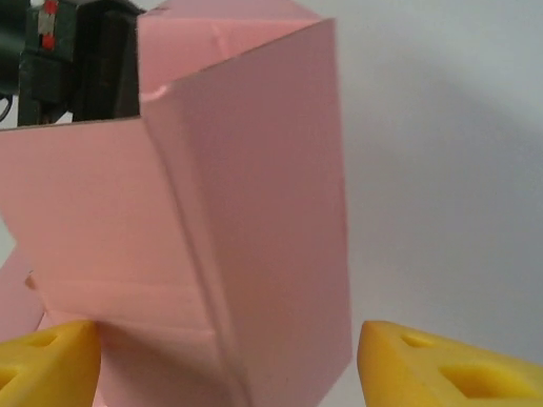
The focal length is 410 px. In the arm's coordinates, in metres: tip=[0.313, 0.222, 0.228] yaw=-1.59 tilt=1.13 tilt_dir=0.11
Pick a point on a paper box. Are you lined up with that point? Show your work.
Paper box: pixel (112, 223)
Going straight down, the gripper lands at: (233, 337)
Offset right in the image ≈ -0.013 m
Offset up in the image ≈ 0.013 m
Image right, in the arm's axes = (cos(yaw), sin(yaw)) = (cos(-1.59), sin(-1.59)) = (-0.019, -1.000)
Image up, in the arm's axes = (-sin(yaw), cos(yaw)) = (1.000, -0.019)
Move = offset right * image right + offset up * image up = -0.013 * (-0.019, -1.000) + 0.013 * (1.000, -0.019) = (0.013, 0.013) m
Target = tip + move = (0.313, 0.222) + (0.013, 0.013) = (0.326, 0.235) m
Length of the move = sqrt(0.013^2 + 0.013^2) = 0.018 m
Lined up (within 0.02 m)? 0.018 < 0.02, so yes
